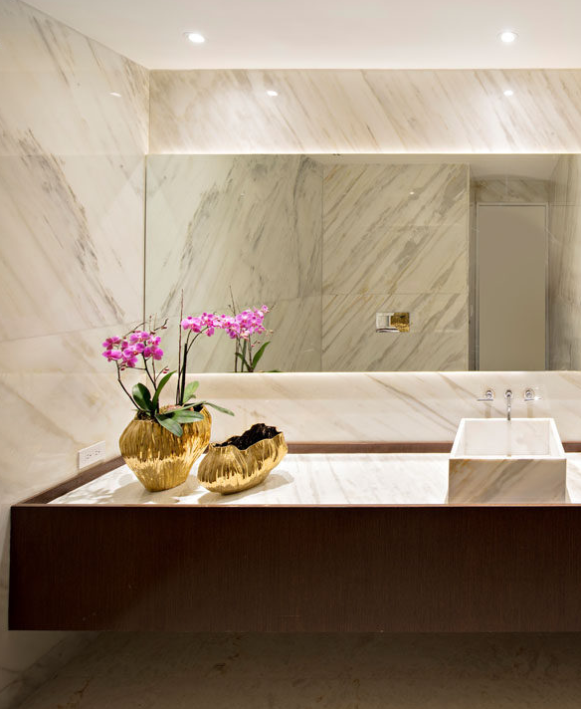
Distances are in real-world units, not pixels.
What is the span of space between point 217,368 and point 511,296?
4.32ft

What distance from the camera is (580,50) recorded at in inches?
93.5

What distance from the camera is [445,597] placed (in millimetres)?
1971

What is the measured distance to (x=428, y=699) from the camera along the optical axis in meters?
2.26

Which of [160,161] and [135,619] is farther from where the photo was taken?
[160,161]

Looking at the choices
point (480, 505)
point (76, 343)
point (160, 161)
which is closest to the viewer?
point (480, 505)

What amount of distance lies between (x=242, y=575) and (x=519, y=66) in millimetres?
2273

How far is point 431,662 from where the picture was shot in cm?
248

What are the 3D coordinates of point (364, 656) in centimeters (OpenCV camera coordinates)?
(29, 118, 253)

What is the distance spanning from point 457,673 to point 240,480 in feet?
3.64

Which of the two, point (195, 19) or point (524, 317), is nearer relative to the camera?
point (195, 19)

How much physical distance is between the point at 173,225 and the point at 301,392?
0.92 meters

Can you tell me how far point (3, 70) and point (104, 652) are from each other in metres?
2.16

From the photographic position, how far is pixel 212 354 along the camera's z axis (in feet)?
9.10

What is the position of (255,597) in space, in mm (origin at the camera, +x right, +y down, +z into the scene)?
(-109, 753, 2011)

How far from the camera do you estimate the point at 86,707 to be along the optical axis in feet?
7.37

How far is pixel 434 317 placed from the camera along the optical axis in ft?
8.91

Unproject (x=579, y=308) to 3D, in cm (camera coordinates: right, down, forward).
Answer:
(122, -20, 264)

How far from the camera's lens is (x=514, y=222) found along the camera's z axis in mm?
2686

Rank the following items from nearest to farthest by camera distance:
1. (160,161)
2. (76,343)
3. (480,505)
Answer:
1. (480,505)
2. (76,343)
3. (160,161)

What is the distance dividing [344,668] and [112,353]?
147 centimetres

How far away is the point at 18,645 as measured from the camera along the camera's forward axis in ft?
7.12
